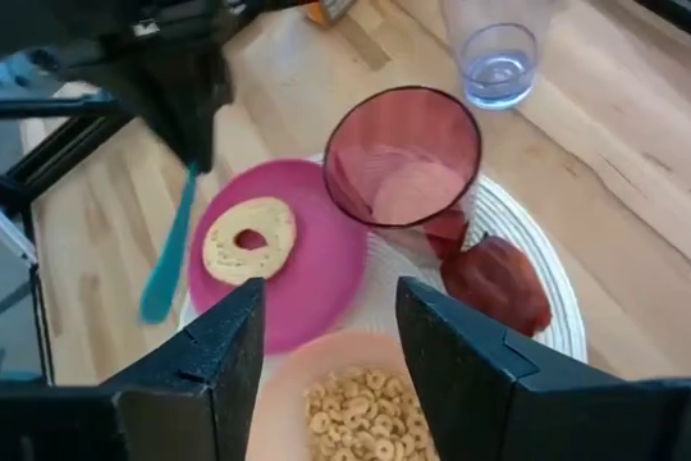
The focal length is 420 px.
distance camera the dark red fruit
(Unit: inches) The depth is 11.0 inches.
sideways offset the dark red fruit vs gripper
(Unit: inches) Close to 4.7 inches to the right.
